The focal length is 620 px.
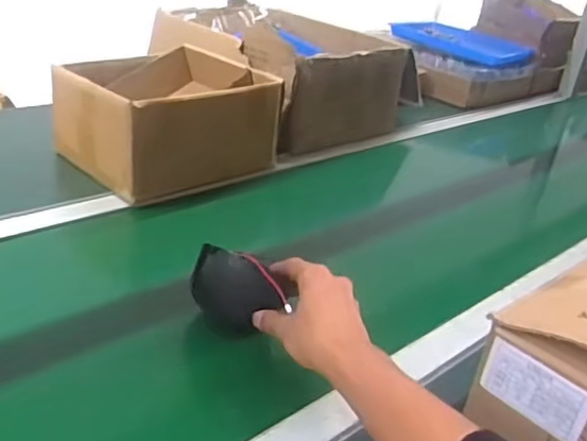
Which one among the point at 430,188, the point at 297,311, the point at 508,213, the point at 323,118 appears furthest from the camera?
the point at 508,213

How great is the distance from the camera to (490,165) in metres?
1.72

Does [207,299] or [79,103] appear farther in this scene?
[79,103]

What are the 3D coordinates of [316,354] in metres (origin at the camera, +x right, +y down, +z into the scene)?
(0.018, 0.103, 0.482)

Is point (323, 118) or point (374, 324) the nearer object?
point (323, 118)

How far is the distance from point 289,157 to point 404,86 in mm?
317

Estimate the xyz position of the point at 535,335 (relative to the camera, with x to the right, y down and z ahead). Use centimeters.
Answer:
(18.2, 8.6, 47.6)

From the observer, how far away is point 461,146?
163.2 cm

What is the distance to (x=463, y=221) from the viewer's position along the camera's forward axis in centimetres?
169.1

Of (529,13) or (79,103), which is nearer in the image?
(79,103)

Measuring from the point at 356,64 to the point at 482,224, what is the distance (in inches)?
32.44

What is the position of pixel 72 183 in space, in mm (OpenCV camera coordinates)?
(-338, -57, 938)

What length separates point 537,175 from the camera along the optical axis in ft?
6.04

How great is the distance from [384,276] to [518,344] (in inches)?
44.93

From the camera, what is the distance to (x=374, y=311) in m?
1.64

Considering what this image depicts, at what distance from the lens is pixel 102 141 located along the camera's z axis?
842 mm

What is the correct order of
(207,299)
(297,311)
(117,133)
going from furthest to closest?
(117,133)
(207,299)
(297,311)

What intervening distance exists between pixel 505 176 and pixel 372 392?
1460 millimetres

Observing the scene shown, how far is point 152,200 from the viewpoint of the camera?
869 millimetres

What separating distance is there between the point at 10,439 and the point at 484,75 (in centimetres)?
119.2

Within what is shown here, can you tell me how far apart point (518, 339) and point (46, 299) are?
66.1 cm

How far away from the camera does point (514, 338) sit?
48.8 cm

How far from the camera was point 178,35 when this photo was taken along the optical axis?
3.731ft
